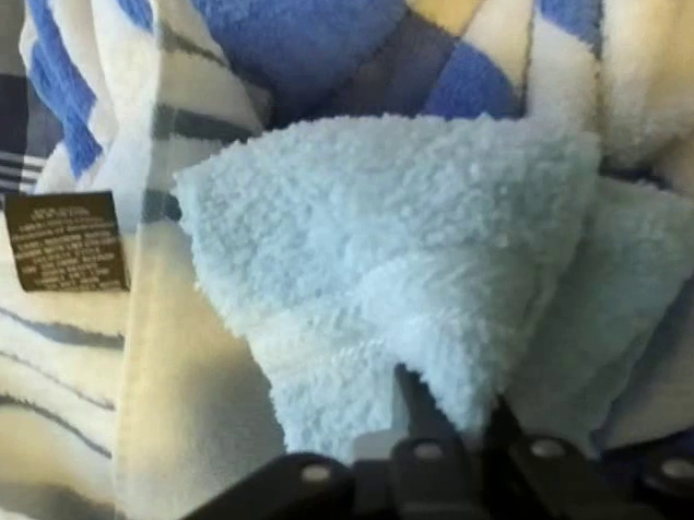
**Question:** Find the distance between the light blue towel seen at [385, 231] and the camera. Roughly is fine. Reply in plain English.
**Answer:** The distance between the lens and the light blue towel seen at [385, 231] is 17 centimetres.

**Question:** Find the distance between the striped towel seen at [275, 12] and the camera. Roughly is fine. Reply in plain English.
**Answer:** The distance between the lens and the striped towel seen at [275, 12] is 26 centimetres.

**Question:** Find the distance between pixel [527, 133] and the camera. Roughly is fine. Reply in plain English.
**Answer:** The distance between the lens and pixel [527, 133] is 18 centimetres.

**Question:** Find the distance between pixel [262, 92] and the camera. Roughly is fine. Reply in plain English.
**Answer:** The distance between the lens and pixel [262, 92] is 26 centimetres.

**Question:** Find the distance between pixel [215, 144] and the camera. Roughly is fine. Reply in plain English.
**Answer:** The distance between the lens and pixel [215, 144] is 23 centimetres.

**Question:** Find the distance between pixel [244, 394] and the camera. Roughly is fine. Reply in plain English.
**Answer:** The distance between the lens and pixel [244, 394] is 23 centimetres.

